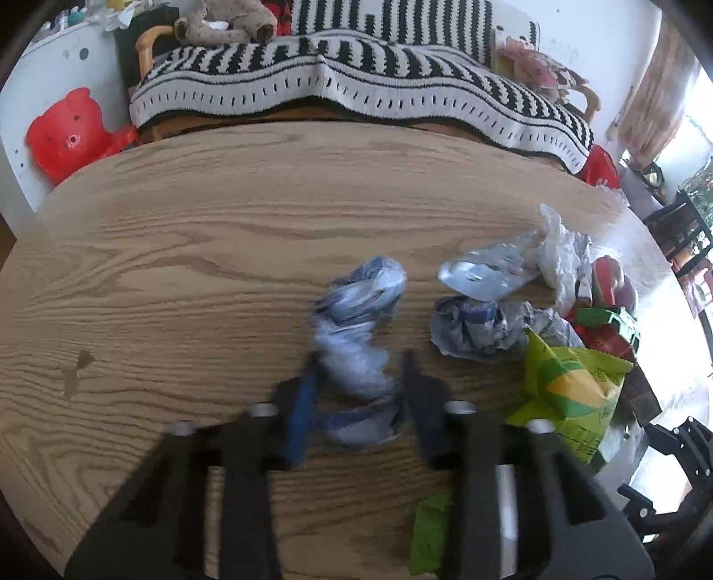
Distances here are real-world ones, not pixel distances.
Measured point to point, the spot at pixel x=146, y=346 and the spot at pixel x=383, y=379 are 0.131 m apart.
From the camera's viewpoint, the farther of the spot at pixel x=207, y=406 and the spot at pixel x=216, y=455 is the spot at pixel x=207, y=406.
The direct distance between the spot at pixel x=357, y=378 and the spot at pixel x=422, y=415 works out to 0.031 m.
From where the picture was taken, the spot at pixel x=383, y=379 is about 0.103 m away.
